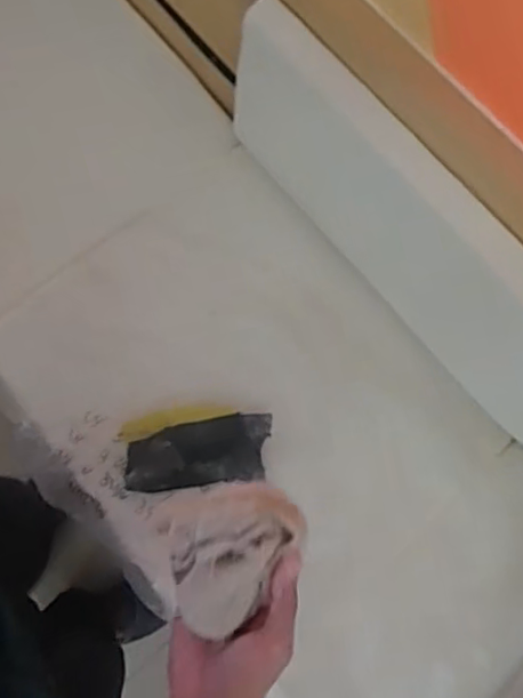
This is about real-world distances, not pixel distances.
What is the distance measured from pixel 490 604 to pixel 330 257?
23.53 inches

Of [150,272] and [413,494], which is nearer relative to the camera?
[413,494]

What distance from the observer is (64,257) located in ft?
4.037

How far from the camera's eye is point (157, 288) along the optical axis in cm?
123.8

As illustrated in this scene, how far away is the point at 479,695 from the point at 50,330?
878 mm

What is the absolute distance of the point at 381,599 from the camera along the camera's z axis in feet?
3.527

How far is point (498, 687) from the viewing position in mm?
1076

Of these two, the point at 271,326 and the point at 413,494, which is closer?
the point at 413,494

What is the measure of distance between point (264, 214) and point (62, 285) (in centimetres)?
39.1

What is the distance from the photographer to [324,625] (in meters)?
1.077

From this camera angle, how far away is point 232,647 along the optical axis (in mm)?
522

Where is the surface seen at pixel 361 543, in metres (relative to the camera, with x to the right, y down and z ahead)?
(0.153, 0.296, 1.095)

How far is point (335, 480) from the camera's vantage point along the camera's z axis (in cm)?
111.3

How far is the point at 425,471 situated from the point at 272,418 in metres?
0.253

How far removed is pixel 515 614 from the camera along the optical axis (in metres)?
1.080

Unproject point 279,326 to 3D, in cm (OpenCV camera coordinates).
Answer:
(3.0, -4.3, 119.8)

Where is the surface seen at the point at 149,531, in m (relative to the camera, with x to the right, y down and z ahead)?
(-0.174, 0.275, 1.066)

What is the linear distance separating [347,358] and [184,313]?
0.303 meters

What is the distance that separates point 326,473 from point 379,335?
9.71 inches

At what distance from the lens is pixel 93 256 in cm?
123.7

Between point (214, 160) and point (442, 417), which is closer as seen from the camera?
point (442, 417)
